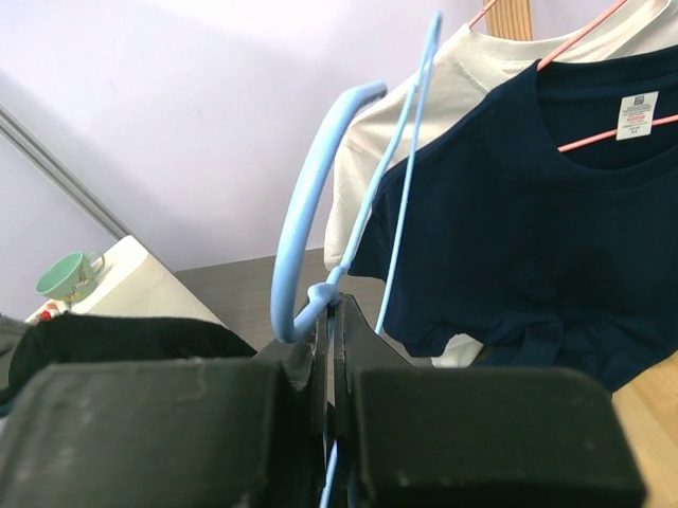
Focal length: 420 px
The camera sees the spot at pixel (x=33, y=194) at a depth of 84.7 centimeters.
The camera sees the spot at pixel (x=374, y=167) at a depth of 44.7 centimeters.
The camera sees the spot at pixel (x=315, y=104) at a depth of 70.3 centimeters.
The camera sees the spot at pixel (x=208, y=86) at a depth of 70.6 centimeters.
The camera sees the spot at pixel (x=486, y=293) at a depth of 48.4 centimeters.
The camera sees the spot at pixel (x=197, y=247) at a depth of 103.9 centimeters.
